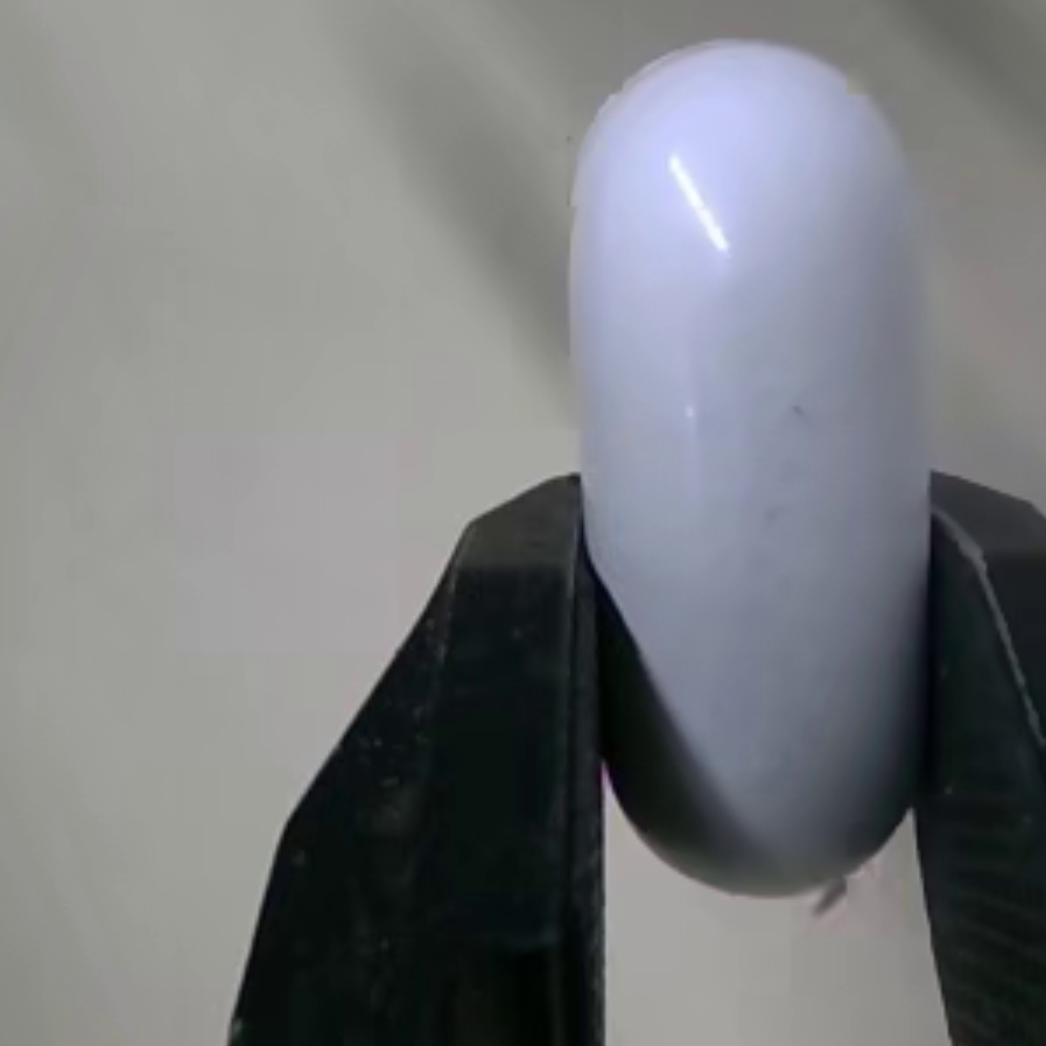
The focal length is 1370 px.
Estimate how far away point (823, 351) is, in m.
0.072
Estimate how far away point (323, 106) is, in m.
0.243
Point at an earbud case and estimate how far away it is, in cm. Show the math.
Pixel: (753, 484)
Endpoints: (730, 42), (775, 894)
Size in the image = sqrt((775 - 730)^2 + (894 - 42)^2) = 853 px
True size: about 4.9 cm
Depth = focal length * true size / size in the image = 1370 * 4.9 / 853 = 7.9 cm
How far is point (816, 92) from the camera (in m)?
0.075
